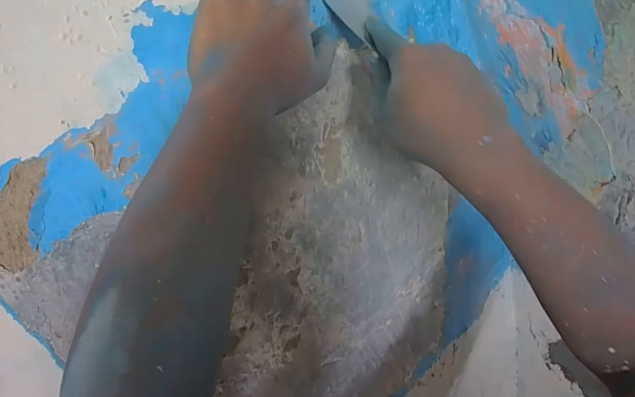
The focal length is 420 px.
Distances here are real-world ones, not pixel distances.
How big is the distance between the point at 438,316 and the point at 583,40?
40.7 centimetres

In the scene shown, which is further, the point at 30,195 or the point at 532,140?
the point at 532,140

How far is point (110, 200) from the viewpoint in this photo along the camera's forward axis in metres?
0.24

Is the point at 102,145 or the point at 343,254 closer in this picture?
the point at 102,145

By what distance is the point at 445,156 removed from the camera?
0.25m

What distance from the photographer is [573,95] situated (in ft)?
1.42

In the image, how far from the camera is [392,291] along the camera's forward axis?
0.47m

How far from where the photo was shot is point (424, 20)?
42.5cm

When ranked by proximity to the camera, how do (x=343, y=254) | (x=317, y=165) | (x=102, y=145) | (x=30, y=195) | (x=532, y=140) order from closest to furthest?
(x=30, y=195)
(x=102, y=145)
(x=317, y=165)
(x=343, y=254)
(x=532, y=140)

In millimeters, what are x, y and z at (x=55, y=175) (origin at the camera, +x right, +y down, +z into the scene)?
(-160, -11, 218)

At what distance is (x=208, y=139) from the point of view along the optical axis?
0.22 metres

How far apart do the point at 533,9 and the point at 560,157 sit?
0.21 metres

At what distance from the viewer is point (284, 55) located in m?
0.27

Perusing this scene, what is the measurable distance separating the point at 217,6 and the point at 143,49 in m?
0.06

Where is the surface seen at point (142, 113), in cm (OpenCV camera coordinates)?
(-11.4, -5.4, 25.1)

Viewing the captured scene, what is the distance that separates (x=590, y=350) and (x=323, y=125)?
0.917ft

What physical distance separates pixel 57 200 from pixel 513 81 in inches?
20.36

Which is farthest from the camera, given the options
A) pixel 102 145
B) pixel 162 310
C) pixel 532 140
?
pixel 532 140

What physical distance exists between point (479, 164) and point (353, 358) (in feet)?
0.95

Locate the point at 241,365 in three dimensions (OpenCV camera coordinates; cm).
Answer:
(-6.7, 14.6, 33.7)

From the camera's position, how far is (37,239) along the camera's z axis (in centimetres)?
21.3

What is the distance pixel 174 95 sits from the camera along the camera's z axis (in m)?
0.26

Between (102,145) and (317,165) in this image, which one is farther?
(317,165)
